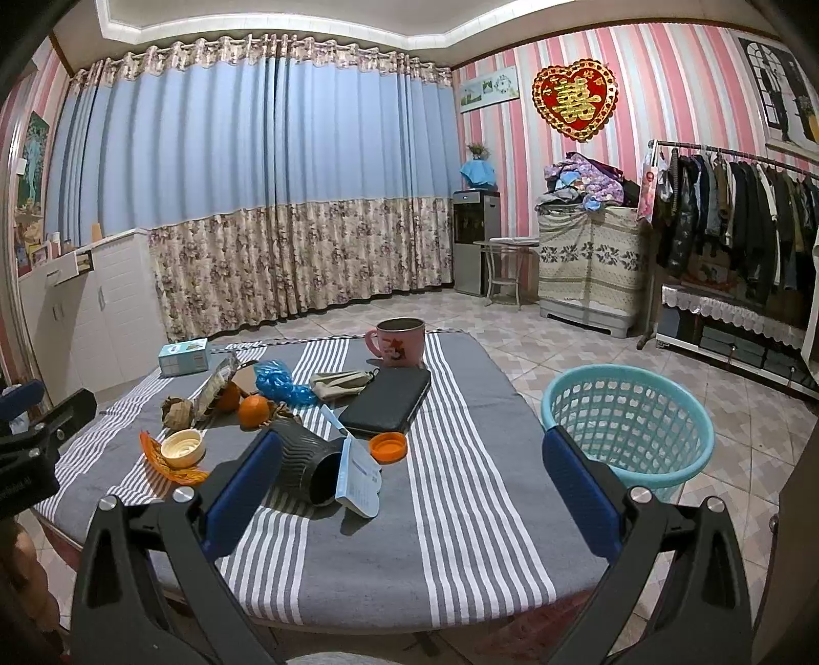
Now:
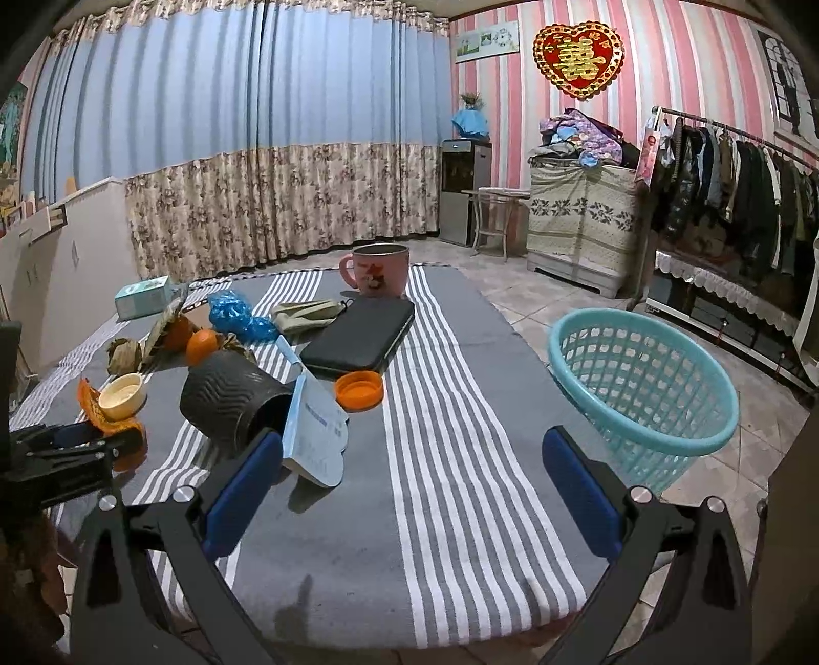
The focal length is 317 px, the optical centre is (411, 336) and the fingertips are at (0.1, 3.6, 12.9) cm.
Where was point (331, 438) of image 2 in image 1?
[370, 483]
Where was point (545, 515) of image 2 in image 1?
[528, 536]
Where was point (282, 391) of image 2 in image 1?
[334, 450]
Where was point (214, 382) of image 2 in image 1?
[281, 444]
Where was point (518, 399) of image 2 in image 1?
[514, 450]
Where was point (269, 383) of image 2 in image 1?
[324, 445]
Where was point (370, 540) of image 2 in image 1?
[403, 552]
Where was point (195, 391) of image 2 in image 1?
[267, 451]
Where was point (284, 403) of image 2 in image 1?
[336, 459]
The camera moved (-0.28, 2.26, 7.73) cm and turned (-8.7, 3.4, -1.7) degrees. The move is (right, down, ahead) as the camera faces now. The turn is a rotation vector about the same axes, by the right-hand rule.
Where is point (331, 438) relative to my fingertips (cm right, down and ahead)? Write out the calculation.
In image 1: (370, 483)
Lens distortion: small
Corrected for the turn = (370, 483) rotated by (8.7, -3.4, 1.7) degrees = (350, 428)
Shift in x = 350 − 331 = 19 px
Pixels from centre = 350 − 411 = -61 px
Depth = (focal length × move right − pixels from centre × move ahead) ÷ shift = (317 × (-0.28) − (-61) × 7.73) ÷ 19 = (-88.76 − (-471.53)) ÷ 19 = 382.77 ÷ 19 = 20.1 cm
Right of the camera ≈ -5.4 cm
Down from the camera ≈ 6.9 cm
Offset = (right, down, depth) − fingertips = (-5.4, 6.9, 20.1) − (0.1, 3.6, 12.9) = (-5.5, 3.3, 7.2) cm
If I closed now, would that point be between the fingertips? no
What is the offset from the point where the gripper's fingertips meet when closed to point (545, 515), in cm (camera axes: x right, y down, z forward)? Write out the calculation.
In image 1: (528, 536)
Lens distortion: too large to triangulate
Depth by eye ≈ 15.2 cm
Right of the camera ≈ 7.9 cm
Down from the camera ≈ 10.5 cm
Offset = (right, down, depth) − fingertips = (7.9, 10.5, 15.2) − (0.1, 3.6, 12.9) = (7.8, 6.9, 2.3) cm
If I closed now, would that point be between the fingertips? no
